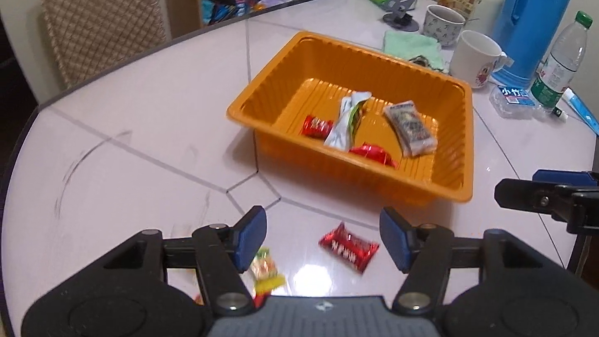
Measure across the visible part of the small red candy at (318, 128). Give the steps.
Actual size ≈ 3.7 cm
Edges: (302, 124), (330, 131)
Size in the image = √((330 − 302)² + (131 − 124)²) = 29 px
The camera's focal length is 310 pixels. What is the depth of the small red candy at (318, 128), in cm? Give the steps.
Depth = focal length × actual size ÷ size in the image = 310 × 3.7 ÷ 29 = 39.6 cm
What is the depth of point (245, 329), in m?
0.05
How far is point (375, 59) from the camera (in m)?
0.44
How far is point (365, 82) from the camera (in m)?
0.46
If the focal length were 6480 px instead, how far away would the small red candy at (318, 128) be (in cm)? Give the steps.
Depth = focal length × actual size ÷ size in the image = 6480 × 3.7 ÷ 29 = 826.8 cm
